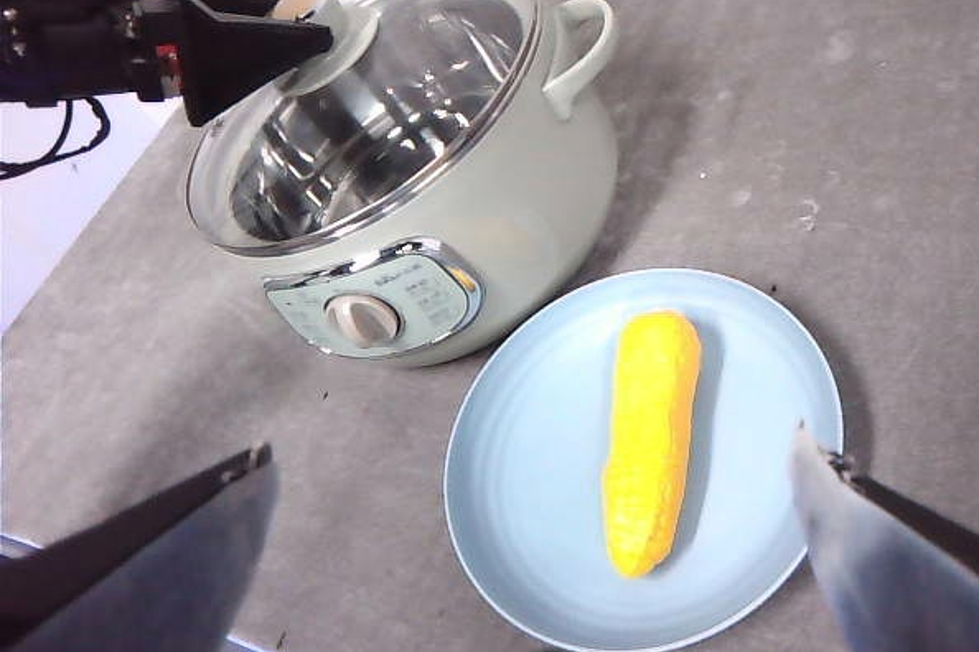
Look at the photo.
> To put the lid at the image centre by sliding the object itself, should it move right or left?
right
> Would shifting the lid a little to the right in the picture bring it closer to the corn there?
yes
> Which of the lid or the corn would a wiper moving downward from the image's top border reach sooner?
the lid
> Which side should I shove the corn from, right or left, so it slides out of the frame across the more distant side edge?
right
